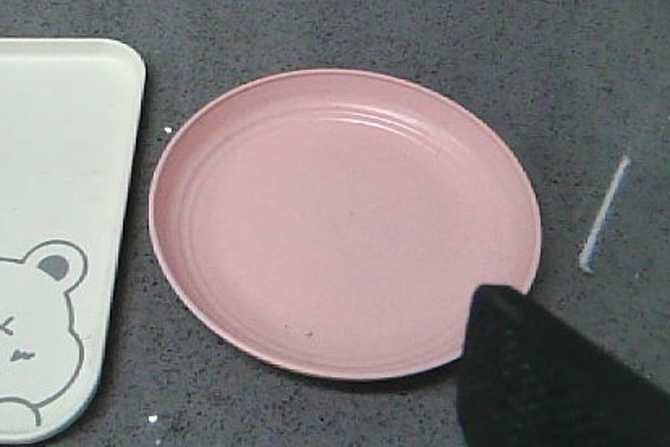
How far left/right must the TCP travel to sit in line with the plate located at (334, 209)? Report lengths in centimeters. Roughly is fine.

Right: 7 cm

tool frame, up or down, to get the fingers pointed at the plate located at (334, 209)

Down

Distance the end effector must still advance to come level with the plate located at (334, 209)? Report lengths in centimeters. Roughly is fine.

Around 30 cm

